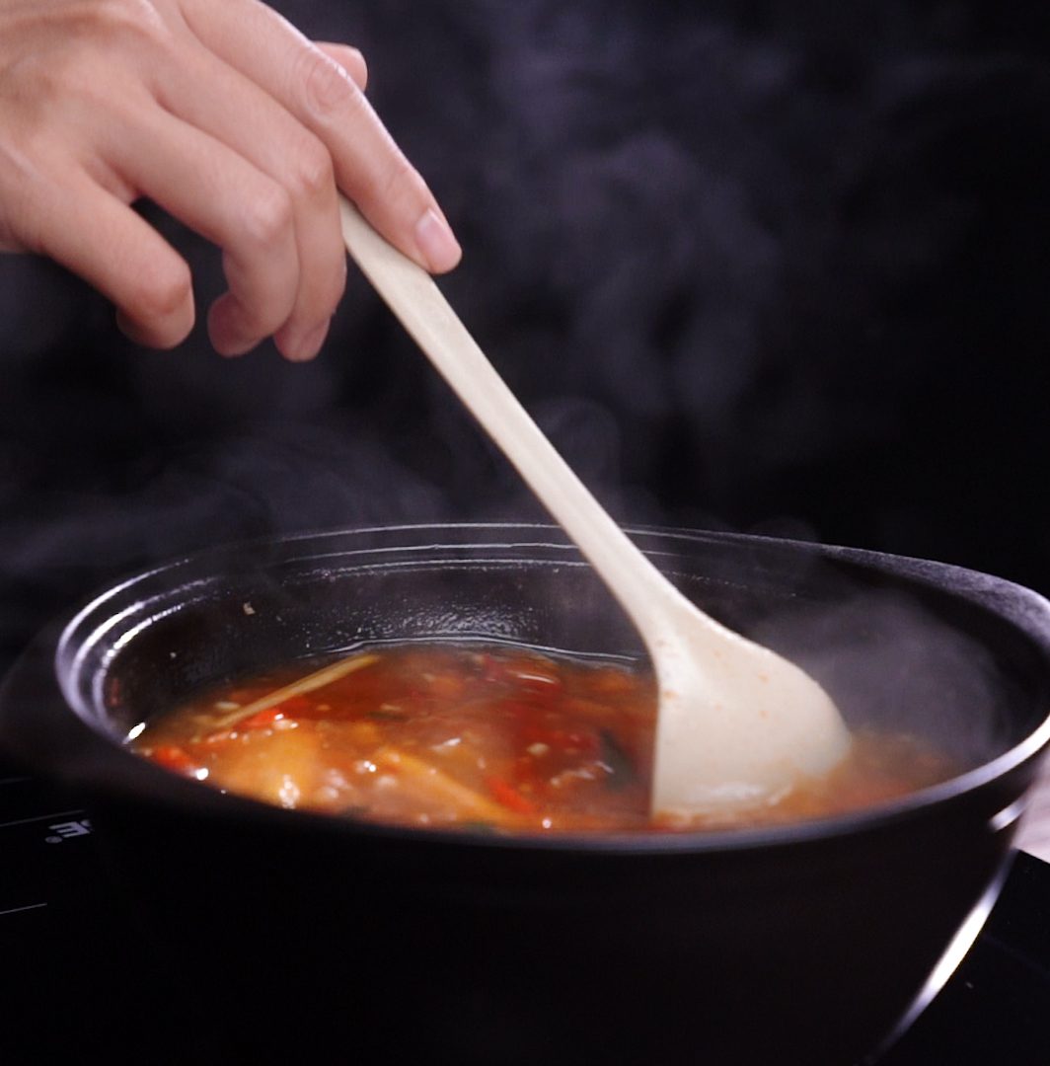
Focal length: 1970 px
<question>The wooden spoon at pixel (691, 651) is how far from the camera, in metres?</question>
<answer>0.496 metres</answer>
